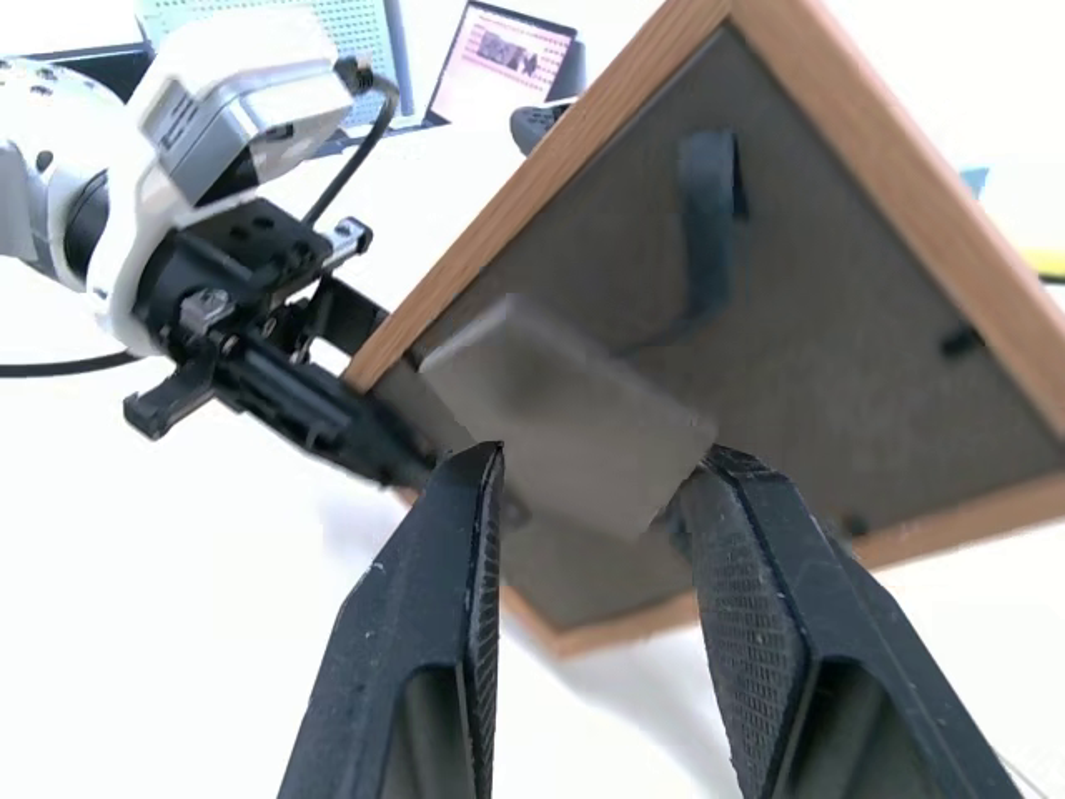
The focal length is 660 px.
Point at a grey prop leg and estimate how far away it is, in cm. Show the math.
Position in the image: (566, 406)
Opposite edges: (443, 346), (670, 497)
Size in pixels = sqrt((670 - 443)**2 + (497 - 346)**2) = 273 px
Real size ~ 4.7 cm
Distance = focal length * real size / size in pixels = 660 * 4.7 / 273 = 11.4 cm
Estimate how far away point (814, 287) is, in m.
0.124
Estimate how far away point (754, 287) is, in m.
0.129
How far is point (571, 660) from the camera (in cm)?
25.1
